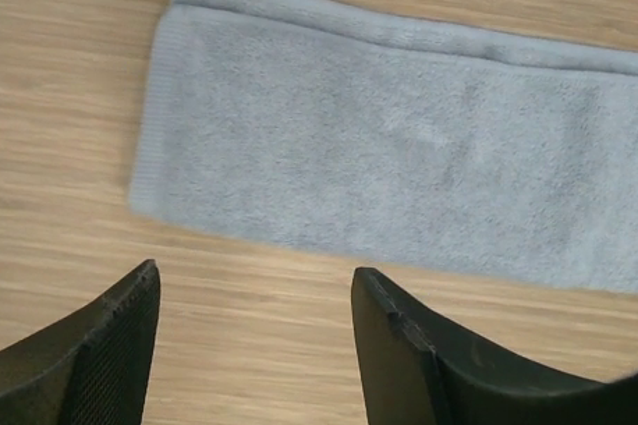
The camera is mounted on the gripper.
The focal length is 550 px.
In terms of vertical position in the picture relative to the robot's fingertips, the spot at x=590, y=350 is further down.
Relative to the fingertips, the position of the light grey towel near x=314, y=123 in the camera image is higher.
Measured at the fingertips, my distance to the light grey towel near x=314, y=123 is 16.0 centimetres.
